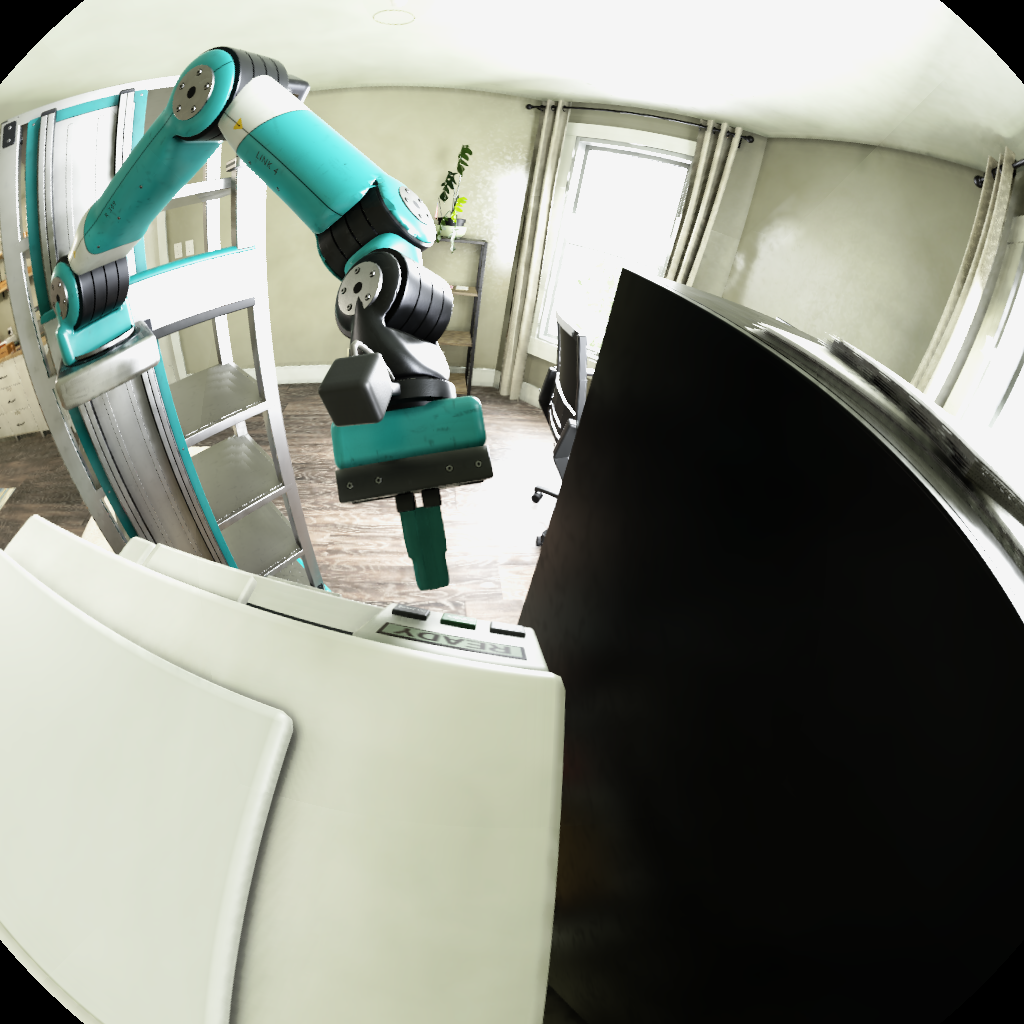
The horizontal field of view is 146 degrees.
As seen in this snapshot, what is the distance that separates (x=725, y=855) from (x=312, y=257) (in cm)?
310.0

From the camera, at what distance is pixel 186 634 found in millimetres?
139

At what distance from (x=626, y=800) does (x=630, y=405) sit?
12.24 inches

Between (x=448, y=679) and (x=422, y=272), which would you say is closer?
(x=448, y=679)

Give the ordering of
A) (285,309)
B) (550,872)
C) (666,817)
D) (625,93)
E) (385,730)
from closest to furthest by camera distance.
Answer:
(550,872)
(385,730)
(666,817)
(625,93)
(285,309)

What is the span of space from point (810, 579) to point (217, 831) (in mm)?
239

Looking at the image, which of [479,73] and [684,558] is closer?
[684,558]

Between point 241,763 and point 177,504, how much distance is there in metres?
0.908

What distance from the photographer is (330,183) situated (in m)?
0.200

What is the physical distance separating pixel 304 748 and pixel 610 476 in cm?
28.1

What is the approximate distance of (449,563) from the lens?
171.0cm

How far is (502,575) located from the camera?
5.607 feet

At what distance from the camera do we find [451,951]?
0.074 metres

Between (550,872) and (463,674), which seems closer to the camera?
(550,872)

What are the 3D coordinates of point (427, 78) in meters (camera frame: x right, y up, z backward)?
(-0.480, 2.464, -1.285)

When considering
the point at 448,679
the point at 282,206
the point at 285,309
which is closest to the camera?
the point at 448,679

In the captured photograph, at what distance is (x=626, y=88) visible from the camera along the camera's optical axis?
3.717ft

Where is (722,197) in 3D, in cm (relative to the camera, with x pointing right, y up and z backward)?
(111.0, 165.8, -145.5)

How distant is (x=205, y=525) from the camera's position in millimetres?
762

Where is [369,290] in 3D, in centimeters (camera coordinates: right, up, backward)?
(-9.0, 13.9, -21.6)

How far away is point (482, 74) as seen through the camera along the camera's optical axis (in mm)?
1222

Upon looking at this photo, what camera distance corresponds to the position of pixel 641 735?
0.249m

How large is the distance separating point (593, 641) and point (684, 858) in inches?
8.04
